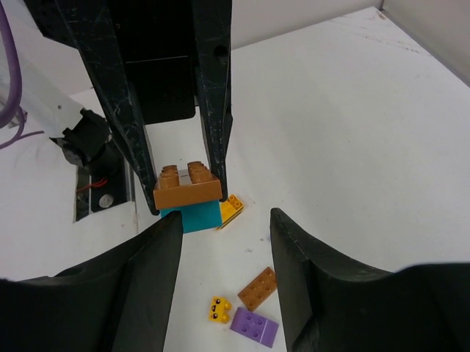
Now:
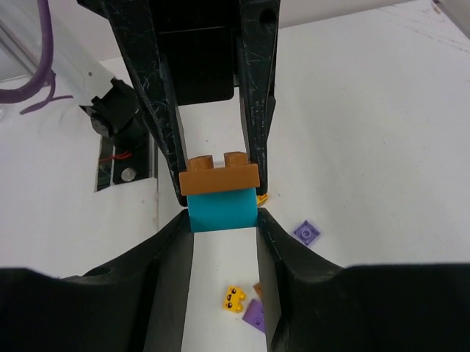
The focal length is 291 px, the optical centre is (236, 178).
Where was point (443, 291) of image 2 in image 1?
on the gripper
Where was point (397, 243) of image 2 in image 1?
[371, 234]
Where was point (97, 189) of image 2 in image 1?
[76, 219]
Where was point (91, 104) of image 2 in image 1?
[62, 136]
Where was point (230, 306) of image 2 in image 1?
[215, 316]
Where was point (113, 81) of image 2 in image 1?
[82, 111]
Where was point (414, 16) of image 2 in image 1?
[363, 24]
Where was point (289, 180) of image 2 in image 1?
[263, 187]
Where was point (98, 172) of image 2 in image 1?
[76, 202]
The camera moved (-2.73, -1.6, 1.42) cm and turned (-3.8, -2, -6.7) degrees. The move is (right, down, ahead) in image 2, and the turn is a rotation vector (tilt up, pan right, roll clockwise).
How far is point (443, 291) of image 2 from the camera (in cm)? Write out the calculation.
In image 1: it moves with the camera, so can't triangulate
Depth ~ 3.2 cm
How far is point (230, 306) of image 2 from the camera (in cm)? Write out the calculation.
In image 1: (215, 316)
Lens distortion: small
With the camera's turn undone = (215, 316) rotated by (3.8, 2, 6.7) degrees = (211, 290)
Parallax in x = 211 - 230 = -19 px
Pixels from centre = 211 - 236 = -25 px
Depth = (focal length * move right - pixels from centre * move ahead) / parallax = (291 * (-2.73) - (-25) * 1.42) / (-19) = (-794.43 - (-35.5)) / (-19) = -758.93 / (-19) = 39.9 cm
